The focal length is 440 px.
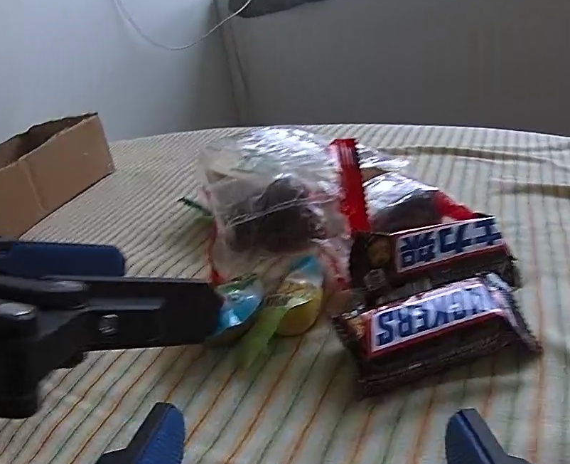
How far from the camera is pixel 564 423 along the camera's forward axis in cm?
10.9

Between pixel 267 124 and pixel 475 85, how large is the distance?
1.415ft

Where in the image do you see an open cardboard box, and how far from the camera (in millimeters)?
(23,182), 326 millimeters

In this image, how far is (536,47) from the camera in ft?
1.996

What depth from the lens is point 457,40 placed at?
0.666 m

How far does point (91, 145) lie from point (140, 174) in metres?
0.059

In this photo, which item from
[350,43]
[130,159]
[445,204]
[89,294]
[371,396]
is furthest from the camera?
[350,43]

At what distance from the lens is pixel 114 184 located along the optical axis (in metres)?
0.390

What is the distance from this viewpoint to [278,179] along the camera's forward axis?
0.195 m

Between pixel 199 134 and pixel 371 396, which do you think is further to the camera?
pixel 199 134

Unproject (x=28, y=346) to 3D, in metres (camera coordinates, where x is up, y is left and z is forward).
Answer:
(-0.019, 0.046, 0.066)

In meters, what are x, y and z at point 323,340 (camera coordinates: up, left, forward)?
(-0.042, -0.015, 0.165)

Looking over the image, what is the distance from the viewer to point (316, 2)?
2.428 ft

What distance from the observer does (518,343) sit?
138 millimetres

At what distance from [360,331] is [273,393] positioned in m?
0.038

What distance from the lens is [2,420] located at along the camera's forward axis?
0.150 metres

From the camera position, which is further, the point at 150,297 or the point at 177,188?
the point at 177,188
